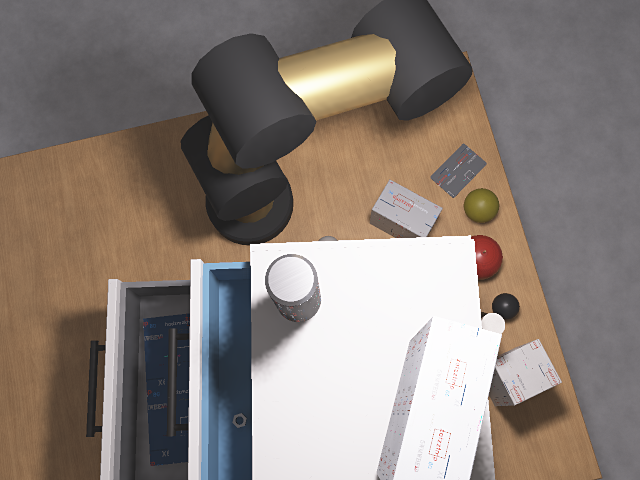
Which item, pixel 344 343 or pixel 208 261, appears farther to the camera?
pixel 208 261

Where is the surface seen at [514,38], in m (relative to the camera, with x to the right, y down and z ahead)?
(0.539, -0.558, 1.937)

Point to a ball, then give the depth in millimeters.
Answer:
(481,205), 1112 millimeters

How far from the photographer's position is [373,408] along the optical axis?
2.593 feet

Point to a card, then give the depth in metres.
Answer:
(458, 170), 1.184 metres

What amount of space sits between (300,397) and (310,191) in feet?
1.534

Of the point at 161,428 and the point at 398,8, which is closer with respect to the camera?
the point at 398,8

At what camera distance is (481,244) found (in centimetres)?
108.8

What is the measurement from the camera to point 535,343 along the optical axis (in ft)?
3.223

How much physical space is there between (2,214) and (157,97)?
0.819 m

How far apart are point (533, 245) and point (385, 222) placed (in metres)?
0.819

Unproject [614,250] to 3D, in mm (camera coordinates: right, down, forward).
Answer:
(752, 27, 1786)

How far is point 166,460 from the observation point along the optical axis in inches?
37.74

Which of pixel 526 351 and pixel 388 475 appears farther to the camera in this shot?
pixel 526 351

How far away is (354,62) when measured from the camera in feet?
2.738

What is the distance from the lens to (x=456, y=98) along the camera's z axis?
121.7cm

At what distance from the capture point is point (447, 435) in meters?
0.573

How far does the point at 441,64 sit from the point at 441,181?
372 mm

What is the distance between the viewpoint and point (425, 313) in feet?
2.672
